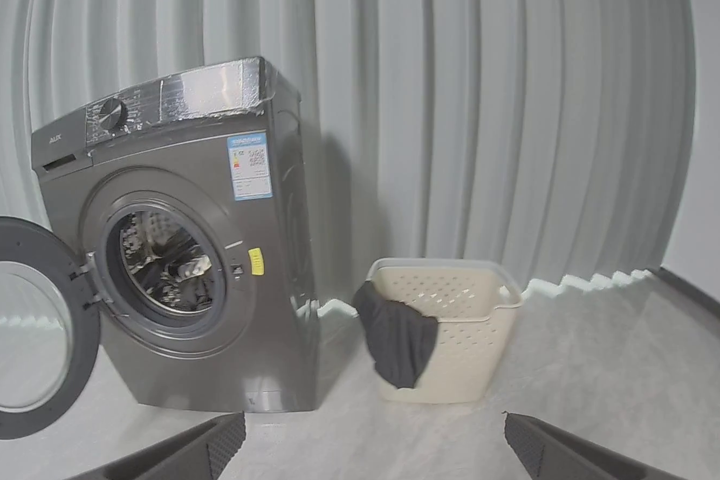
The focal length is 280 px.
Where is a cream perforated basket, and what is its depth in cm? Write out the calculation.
Location: (474, 300)
Endpoints: (443, 403), (445, 260)
Apparent size = sqrt((445 - 443)**2 + (403 - 260)**2) = 143 px
Real size ~ 41.7 cm
Distance = focal length * real size / apparent size = 280 * 41.7 / 143 = 81.7 cm
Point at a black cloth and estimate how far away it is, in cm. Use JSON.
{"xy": [398, 335], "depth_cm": 60.1}
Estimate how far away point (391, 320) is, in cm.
59.7
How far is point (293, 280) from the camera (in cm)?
58.0
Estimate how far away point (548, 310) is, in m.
1.166
